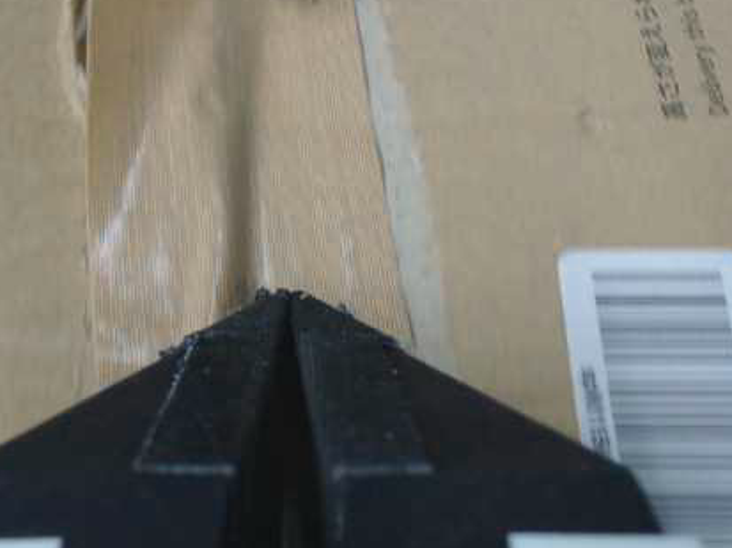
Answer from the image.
If you stretched a string from pixel (x=566, y=501) straight to pixel (x=123, y=412), how long would it be?
[a] 0.011 metres [b] 0.021 metres [c] 0.040 metres

c

What depth does the camera see pixel (x=566, y=501) at?
[a] 0.023 metres [b] 0.087 metres [c] 0.045 metres [d] 0.168 metres

b

Is pixel (x=123, y=412) nearer to the camera than pixel (x=412, y=529), or the other way round?
[a] pixel (x=123, y=412) [b] pixel (x=412, y=529)

b

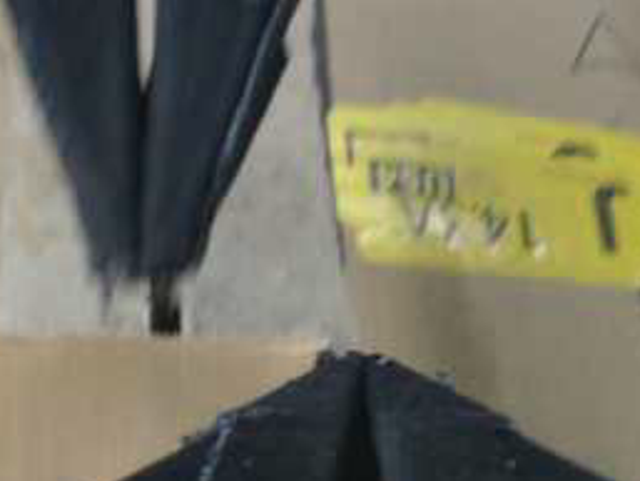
If you stretched a string from pixel (x=280, y=188) straight to pixel (x=437, y=469), how long would it be?
[a] 0.077 metres [b] 0.132 metres

b

What depth does the camera see pixel (x=588, y=340) at?
[a] 0.521 metres [b] 0.238 metres

b

Is pixel (x=564, y=270) nearer to the camera than pixel (x=588, y=26), or the other way round?
[a] pixel (x=564, y=270) [b] pixel (x=588, y=26)

a

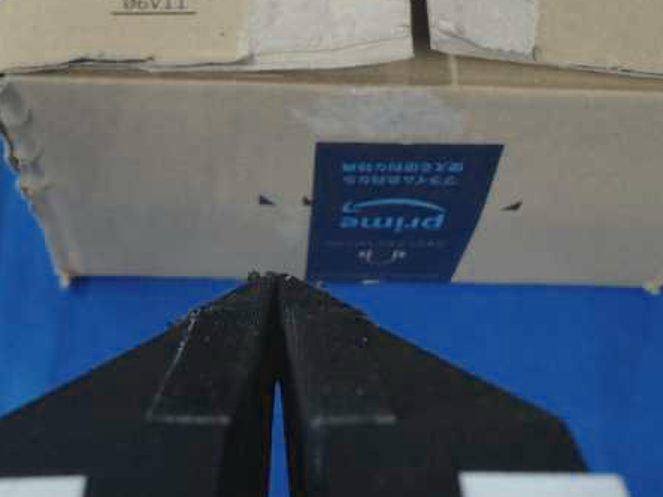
If you stretched a string from pixel (x=514, y=60) straight to pixel (x=291, y=263), how long would it be?
[a] 0.210 metres [b] 0.106 metres

b

What depth does the camera see pixel (x=253, y=15) at?
[a] 1.995 metres [b] 0.233 metres [c] 0.476 metres [d] 0.975 metres

b

Is pixel (x=514, y=60) nearer to the camera than pixel (x=206, y=242), or the other way round?
[a] pixel (x=206, y=242) [b] pixel (x=514, y=60)

b

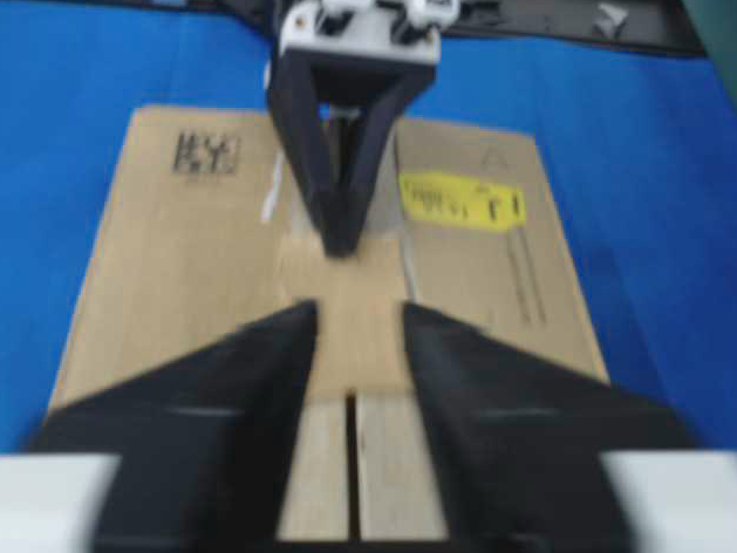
If you stretched a string from pixel (x=736, y=137) straight to pixel (x=491, y=330), how long would it be?
[a] 0.411 metres [b] 1.618 metres [c] 0.816 metres

a

What depth does the camera see pixel (x=491, y=330) at?
[a] 0.176 metres [b] 0.304 metres

b

Is pixel (x=736, y=137) nearer to the camera than pixel (x=285, y=168), or the other way round?
[a] pixel (x=736, y=137) [b] pixel (x=285, y=168)

b

